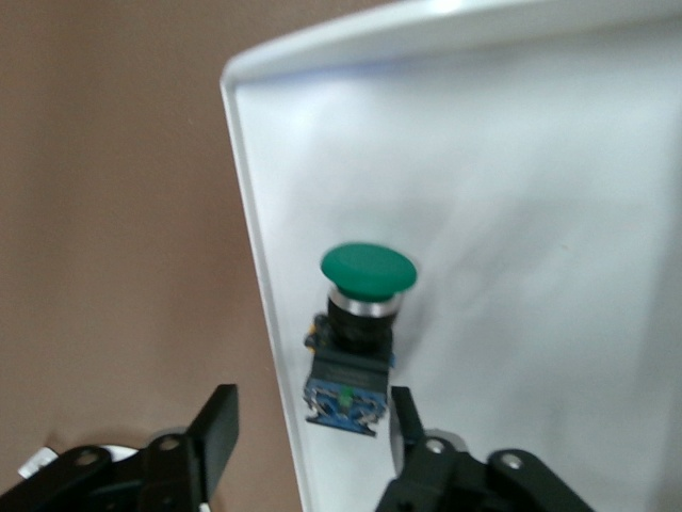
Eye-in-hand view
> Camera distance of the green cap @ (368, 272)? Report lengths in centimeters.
I'd estimate 21.9 cm.
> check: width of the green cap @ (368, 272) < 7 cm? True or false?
true
